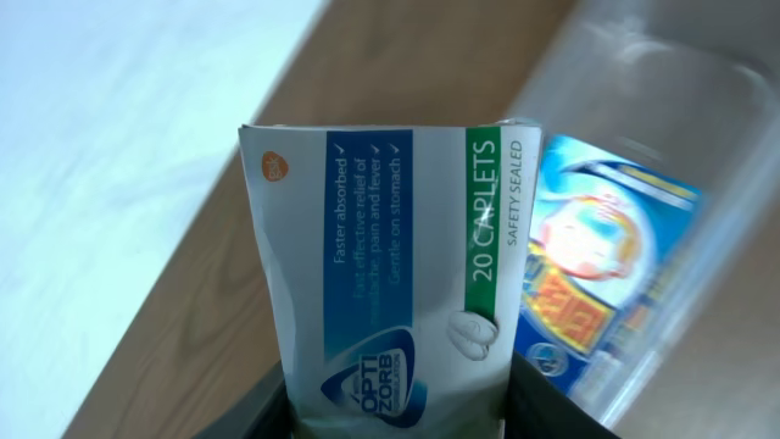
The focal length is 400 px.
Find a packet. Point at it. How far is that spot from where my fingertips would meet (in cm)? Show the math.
Where the fingertips would meet: at (389, 360), depth ≈ 9.5 cm
Packet: at (391, 206), depth ≈ 6.4 cm
Forward = object depth - fingertip depth = 6.4 - 9.5 = -3.1 cm
Right of the fingertips ≈ 0.1 cm
Down from the fingertips ≈ -3.6 cm
Total distance = √(forward² + right² + down²) = √((-3.1)² + 0.1² + (-3.6)²) = 4.8 cm
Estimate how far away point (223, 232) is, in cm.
45.7
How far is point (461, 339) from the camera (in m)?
0.065
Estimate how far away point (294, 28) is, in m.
0.453
